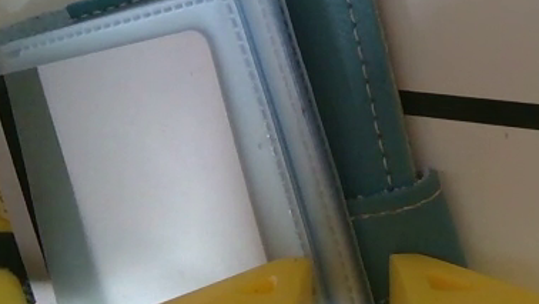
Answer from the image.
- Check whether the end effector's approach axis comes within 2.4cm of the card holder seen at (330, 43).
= No
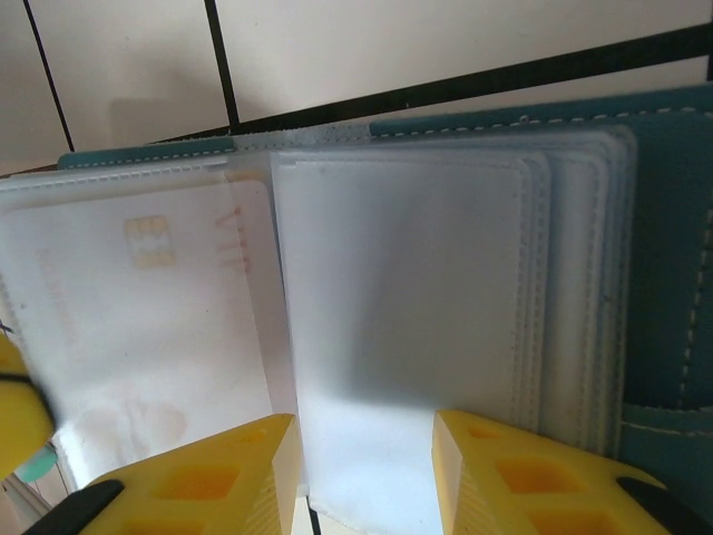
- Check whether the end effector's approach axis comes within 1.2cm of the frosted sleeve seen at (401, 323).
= No
